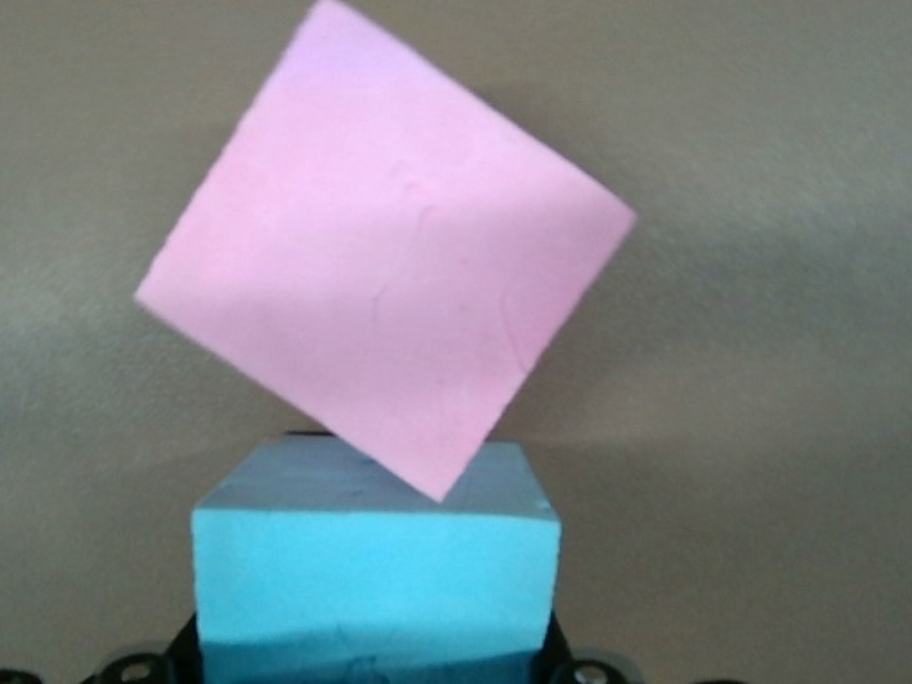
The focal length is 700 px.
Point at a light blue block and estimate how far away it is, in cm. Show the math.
Position in the image: (373, 618)
Opposite edges: (198, 612), (549, 612)
Size in the image = 549 - 198 = 351 px
Physical size ≈ 5.9 cm
Distance = focal length · physical size / size in the image = 700 · 5.9 / 351 = 11.8 cm
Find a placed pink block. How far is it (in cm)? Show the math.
Position in the image: (380, 251)
Opposite edges: (229, 146), (541, 354)
Size in the image = √((541 - 229)² + (354 - 146)²) = 375 px
Physical size ≈ 6.1 cm
Distance = focal length · physical size / size in the image = 700 · 6.1 / 375 = 11.4 cm
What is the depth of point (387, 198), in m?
0.114
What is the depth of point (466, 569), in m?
0.115
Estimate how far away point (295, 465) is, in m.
0.139
